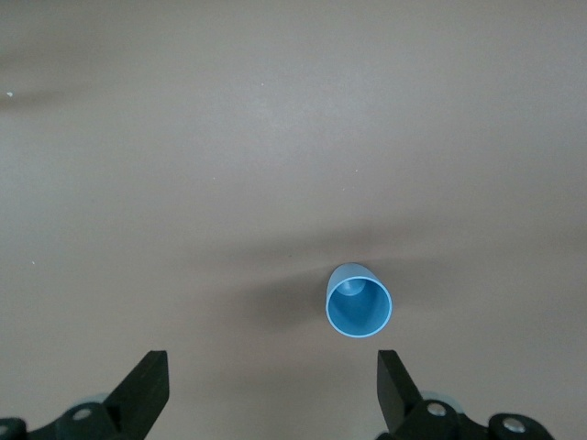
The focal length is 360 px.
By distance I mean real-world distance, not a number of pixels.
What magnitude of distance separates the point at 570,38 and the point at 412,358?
0.486 metres

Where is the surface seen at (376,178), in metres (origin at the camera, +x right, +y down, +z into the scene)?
(0.112, -0.064, 0.495)

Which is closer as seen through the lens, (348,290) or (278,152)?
(278,152)

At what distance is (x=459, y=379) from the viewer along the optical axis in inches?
21.48

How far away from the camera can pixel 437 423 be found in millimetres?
98

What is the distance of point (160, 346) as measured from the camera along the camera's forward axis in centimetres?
55.2

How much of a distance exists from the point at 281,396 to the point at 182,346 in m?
0.173

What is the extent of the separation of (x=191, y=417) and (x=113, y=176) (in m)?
0.399

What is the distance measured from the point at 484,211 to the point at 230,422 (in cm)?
50.9

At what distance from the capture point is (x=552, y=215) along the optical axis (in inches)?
19.54

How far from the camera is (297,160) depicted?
1.620 feet

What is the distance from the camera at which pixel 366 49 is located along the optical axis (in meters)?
0.465

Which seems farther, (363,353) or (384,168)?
(363,353)

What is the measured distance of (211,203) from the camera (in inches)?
20.02

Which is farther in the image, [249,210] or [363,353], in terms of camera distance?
[363,353]

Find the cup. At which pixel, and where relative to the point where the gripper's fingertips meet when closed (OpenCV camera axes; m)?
(359, 302), offset (0.101, 0.050, 0.342)

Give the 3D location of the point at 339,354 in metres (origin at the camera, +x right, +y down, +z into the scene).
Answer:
(0.067, 0.200, 0.545)

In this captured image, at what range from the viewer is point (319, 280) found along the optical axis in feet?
1.724
